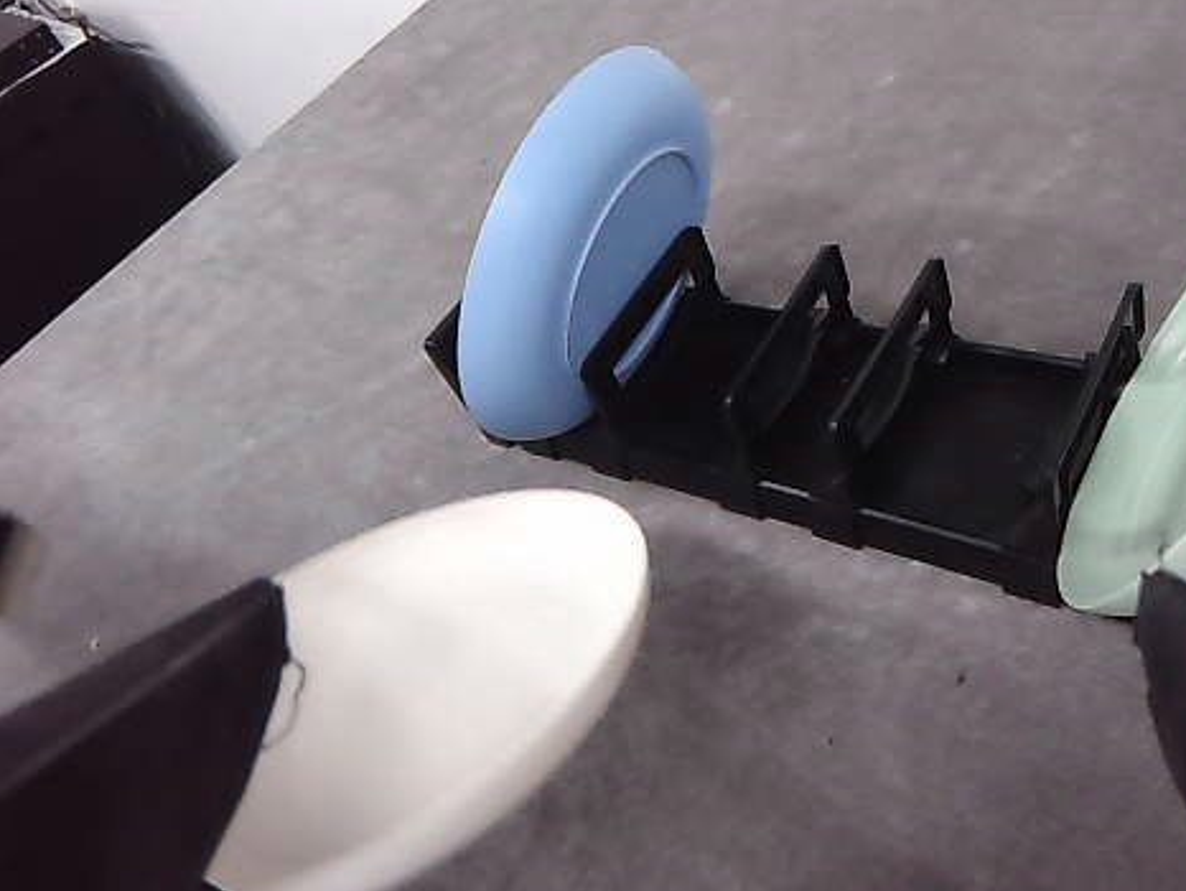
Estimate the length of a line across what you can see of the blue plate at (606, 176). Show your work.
True size ≈ 18.3 cm
Opposite edges: (474, 417), (677, 70)
Size in the image = √((677 − 474)² + (417 − 70)²) = 402 px
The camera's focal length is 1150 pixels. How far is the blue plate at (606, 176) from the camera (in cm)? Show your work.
Depth = focal length × true size ÷ size in the image = 1150 × 18.3 ÷ 402 = 52.4 cm
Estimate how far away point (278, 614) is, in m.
0.106
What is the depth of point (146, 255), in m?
0.913
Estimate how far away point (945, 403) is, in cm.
54.3
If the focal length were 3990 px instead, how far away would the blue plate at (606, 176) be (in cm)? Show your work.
Depth = focal length × true size ÷ size in the image = 3990 × 18.3 ÷ 402 = 181.6 cm
